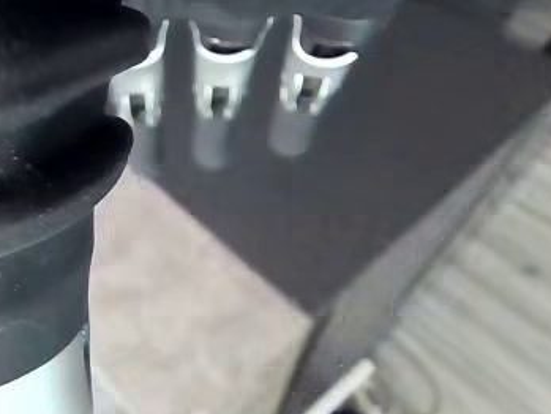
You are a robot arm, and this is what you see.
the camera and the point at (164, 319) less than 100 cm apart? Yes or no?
Yes.
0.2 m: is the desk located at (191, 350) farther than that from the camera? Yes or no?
Yes.
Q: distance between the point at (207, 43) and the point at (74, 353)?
9.3 cm.
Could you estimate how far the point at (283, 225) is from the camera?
47.3 cm.
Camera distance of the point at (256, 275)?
44.3 cm.
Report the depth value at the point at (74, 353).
7.6 cm.
